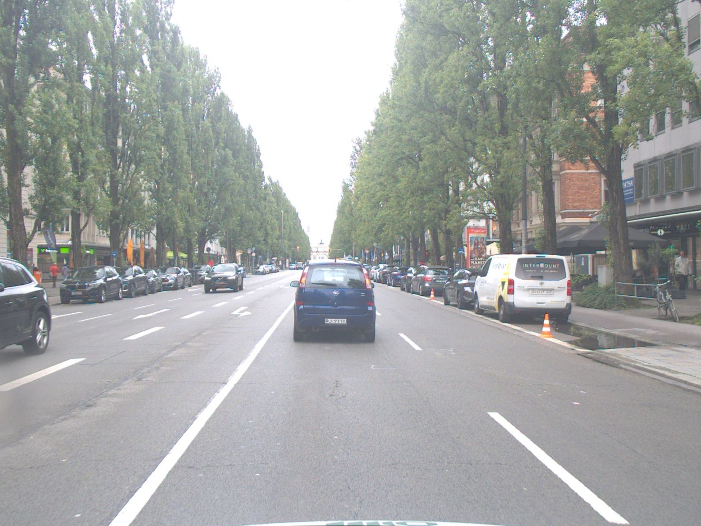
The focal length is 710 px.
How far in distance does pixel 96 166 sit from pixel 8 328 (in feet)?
131

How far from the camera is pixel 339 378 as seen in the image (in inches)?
372

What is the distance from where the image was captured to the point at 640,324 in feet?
59.6

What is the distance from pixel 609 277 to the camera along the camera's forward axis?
91.5 feet

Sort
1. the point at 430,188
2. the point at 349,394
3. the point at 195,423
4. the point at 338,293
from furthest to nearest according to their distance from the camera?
the point at 430,188 > the point at 338,293 > the point at 349,394 > the point at 195,423

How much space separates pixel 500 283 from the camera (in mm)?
20433

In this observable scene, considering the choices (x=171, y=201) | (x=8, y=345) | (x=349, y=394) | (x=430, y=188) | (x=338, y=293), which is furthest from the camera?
(x=171, y=201)

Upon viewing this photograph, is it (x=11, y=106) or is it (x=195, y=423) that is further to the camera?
(x=11, y=106)

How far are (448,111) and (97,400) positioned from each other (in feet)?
123

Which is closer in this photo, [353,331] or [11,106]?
[353,331]

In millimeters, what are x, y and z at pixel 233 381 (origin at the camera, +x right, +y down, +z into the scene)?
(-1529, 1470, 9214)

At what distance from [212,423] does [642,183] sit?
36.6 metres

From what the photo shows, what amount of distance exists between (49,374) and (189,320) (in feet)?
31.3

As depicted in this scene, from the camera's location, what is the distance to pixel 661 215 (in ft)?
110

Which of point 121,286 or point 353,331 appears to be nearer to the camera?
point 353,331

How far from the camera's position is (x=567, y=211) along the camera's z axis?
2012 inches

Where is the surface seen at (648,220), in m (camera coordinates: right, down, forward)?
(15.30, -2.06, 36.42)

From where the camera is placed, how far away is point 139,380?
9.39 metres

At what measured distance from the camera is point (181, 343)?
13601 mm

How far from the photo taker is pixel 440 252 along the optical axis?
2573 inches

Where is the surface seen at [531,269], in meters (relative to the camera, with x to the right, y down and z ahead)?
(4.96, 0.16, 19.43)

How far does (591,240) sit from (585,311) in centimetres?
867

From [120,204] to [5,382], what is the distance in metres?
47.2
